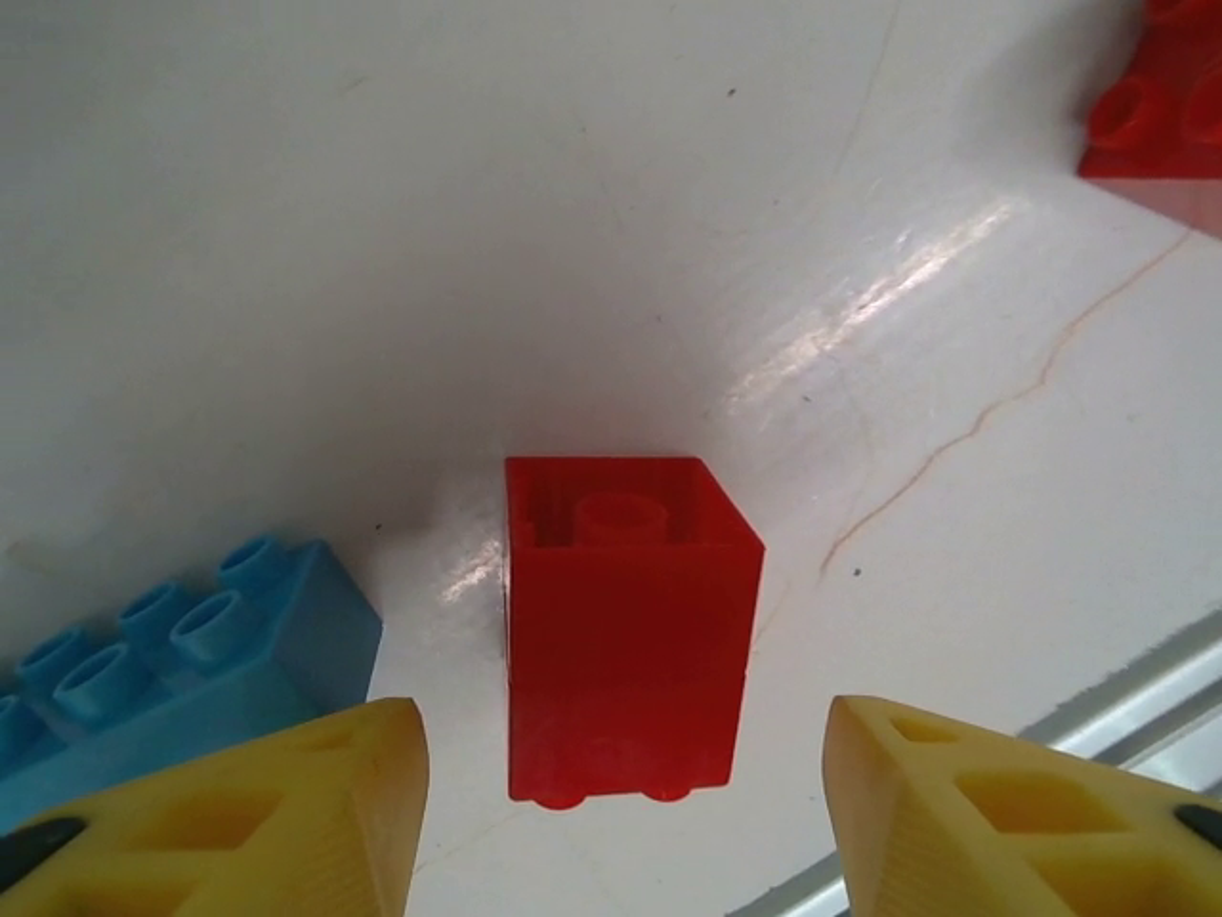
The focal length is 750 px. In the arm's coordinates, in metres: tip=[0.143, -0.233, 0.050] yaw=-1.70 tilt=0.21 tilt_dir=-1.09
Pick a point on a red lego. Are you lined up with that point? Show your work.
Red lego: at (634, 554)
Where the gripper would land: (620, 722)
Offset right in the image: about 0.002 m
Offset up in the image: about 0.023 m
Image right, in the arm's axes = (cos(yaw), sin(yaw)) = (cos(-1.70), sin(-1.70)) = (-0.129, -0.992)
Image up, in the arm's axes = (-sin(yaw), cos(yaw)) = (0.992, -0.129)
Move = offset right * image right + offset up * image up = 0.002 * (-0.129, -0.992) + 0.023 * (0.992, -0.129) = (0.023, -0.005) m
New position = tip + move = (0.143, -0.233) + (0.023, -0.005) = (0.166, -0.238) m
Length of the move = sqrt(0.023^2 + (-0.005)^2) = 0.024 m
Lined up (within 0.02 m)? 0.024 >= 0.02, so no
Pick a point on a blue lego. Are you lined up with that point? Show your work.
Blue lego: at (205, 673)
Where the gripper would land: (620, 722)
Offset right in the image: about -0.050 m
Offset up in the image: about 0.011 m
Image right, in the arm's axes = (cos(yaw), sin(yaw)) = (cos(-1.70), sin(-1.70)) = (-0.129, -0.992)
Image up, in the arm's axes = (-sin(yaw), cos(yaw)) = (0.992, -0.129)
Move = offset right * image right + offset up * image up = -0.050 * (-0.129, -0.992) + 0.011 * (0.992, -0.129) = (0.017, 0.048) m
New position = tip + move = (0.143, -0.233) + (0.017, 0.048) = (0.160, -0.185) m
Length of the move = sqrt(0.017^2 + 0.048^2) = 0.051 m
Lined up (within 0.02 m)? 0.051 >= 0.02, so no
